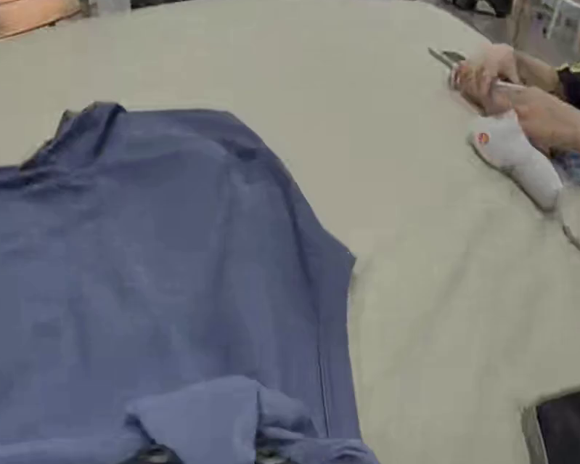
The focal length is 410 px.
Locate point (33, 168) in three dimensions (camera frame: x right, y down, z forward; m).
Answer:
(-0.243, -0.065, 0.340)

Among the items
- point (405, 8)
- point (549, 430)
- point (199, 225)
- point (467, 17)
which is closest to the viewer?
point (549, 430)

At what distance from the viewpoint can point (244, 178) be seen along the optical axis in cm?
34.8

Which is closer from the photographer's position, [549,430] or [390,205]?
[549,430]

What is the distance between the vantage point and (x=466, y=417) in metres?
0.221

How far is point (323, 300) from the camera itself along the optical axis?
0.267m

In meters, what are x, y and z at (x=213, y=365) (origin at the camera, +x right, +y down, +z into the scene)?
(-0.044, 0.080, 0.234)

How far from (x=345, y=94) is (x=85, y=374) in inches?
17.01

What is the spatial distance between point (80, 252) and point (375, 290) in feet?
0.731

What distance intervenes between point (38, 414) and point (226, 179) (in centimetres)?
23.2

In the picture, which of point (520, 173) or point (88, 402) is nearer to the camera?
point (88, 402)

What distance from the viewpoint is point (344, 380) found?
0.233 m

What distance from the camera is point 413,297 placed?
28.3 centimetres

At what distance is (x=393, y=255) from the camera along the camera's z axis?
0.309 metres

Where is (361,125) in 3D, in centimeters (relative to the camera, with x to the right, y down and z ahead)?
(8.1, -11.6, 44.6)

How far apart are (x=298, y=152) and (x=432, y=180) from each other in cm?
13.2

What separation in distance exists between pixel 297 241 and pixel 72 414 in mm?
192

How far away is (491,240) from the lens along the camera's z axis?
0.329 m

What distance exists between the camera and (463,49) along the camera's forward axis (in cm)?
69.6

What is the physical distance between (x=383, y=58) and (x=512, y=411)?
54.0 cm

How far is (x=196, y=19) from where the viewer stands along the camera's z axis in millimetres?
735

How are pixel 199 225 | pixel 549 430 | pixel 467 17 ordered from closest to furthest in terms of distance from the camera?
pixel 549 430, pixel 199 225, pixel 467 17

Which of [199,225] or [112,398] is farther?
[199,225]
